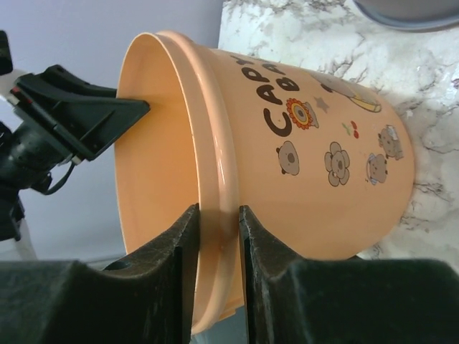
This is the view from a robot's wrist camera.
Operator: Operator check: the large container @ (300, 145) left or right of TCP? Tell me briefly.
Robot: The answer is right.
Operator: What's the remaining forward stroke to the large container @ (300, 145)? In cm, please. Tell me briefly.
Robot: 4.4cm.
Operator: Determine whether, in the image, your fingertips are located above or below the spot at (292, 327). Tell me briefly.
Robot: The fingertips appear above the spot at (292, 327) in the image.
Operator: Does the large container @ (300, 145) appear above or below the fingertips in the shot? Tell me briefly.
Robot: In the shot, the large container @ (300, 145) is above the fingertips.
